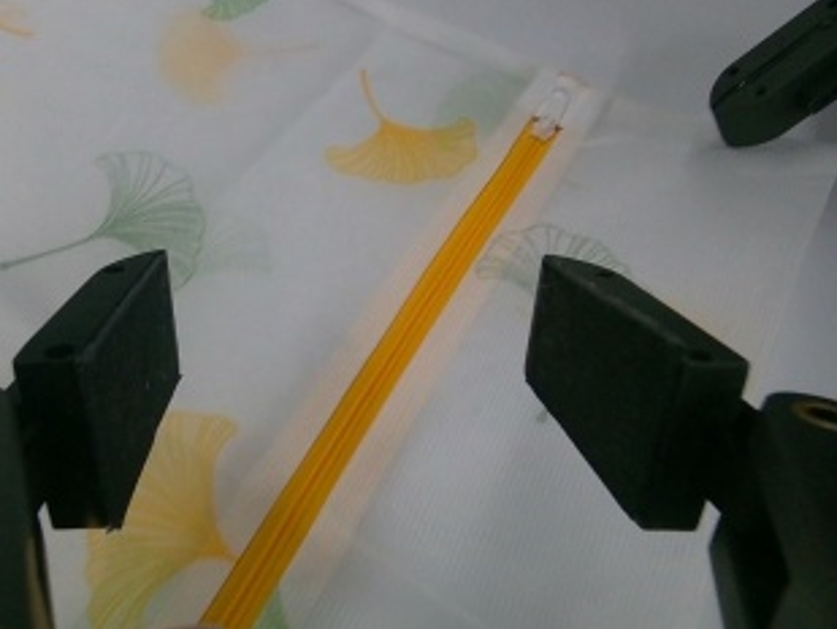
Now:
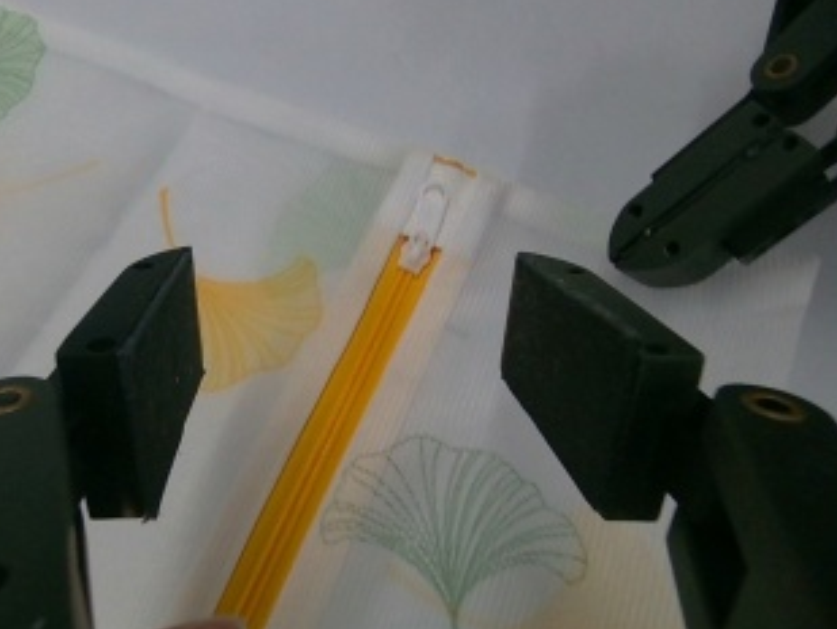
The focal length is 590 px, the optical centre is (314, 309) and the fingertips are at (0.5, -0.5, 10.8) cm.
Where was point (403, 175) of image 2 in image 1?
[535, 81]
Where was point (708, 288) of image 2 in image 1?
[771, 152]
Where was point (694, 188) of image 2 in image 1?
[781, 50]
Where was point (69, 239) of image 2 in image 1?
[298, 89]
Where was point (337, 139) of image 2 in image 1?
[487, 56]
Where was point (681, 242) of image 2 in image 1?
[767, 87]
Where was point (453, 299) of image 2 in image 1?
[569, 161]
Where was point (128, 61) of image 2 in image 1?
out of view
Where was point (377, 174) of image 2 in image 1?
[516, 80]
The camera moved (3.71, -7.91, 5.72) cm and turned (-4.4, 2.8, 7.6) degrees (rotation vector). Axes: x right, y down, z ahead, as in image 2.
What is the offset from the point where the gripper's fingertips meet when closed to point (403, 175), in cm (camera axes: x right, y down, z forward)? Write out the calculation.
Same point in image 1: (535, 81)
Lens distortion: small
With the camera's turn undone = (535, 81) rotated by (4.4, -2.8, -7.6) degrees = (474, 5)
Shift in y = 5 - 175 = -170 px
Pixels from centre = 5 - 309 = -304 px
Depth = (focal length * move down - pixels from centre * move ahead) / shift = (590 * (-7.91) - (-304) * 5.72) / (-170) = (-4666.9 - (-1738.88)) / (-170) = -2928.02 / (-170) = 17.2 cm
Right of the camera = (x - centre x) * depth / focal length = (403 - 314) * 17.2 / 590 = 2.6 cm
Down from the camera = (y - centre y) * depth / focal length = (175 - 309) * 17.2 / 590 = -3.9 cm
From the fingertips = (right, down, depth) - fingertips = (2.6, -3.9, 17.2) - (0.5, -0.5, 10.8) = (2.1, -3.4, 6.4) cm
Would closing now pinch that exact spot? no
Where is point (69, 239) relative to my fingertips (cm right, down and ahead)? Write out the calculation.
Same point in image 1: (298, 89)
Lens distortion: small
With the camera's turn undone = (298, 89) rotated by (4.4, -2.8, -7.6) degrees = (235, 41)
Shift in y = 41 - 239 = -198 px
Pixels from centre = 41 - 309 = -268 px
Depth = (focal length * move down - pixels from centre * move ahead) / shift = (590 * (-7.91) - (-268) * 5.72) / (-198) = (-4666.9 - (-1532.96)) / (-198) = -3133.94 / (-198) = 15.8 cm
Right of the camera = (x - centre x) * depth / focal length = (69 - 314) * 15.8 / 590 = -6.6 cm
Down from the camera = (y - centre y) * depth / focal length = (239 - 309) * 15.8 / 590 = -1.9 cm
From the fingertips = (right, down, depth) - fingertips = (-6.6, -1.9, 15.8) - (0.5, -0.5, 10.8) = (-7.1, -1.4, 5.0) cm
Would closing now pinch that exact spot? no
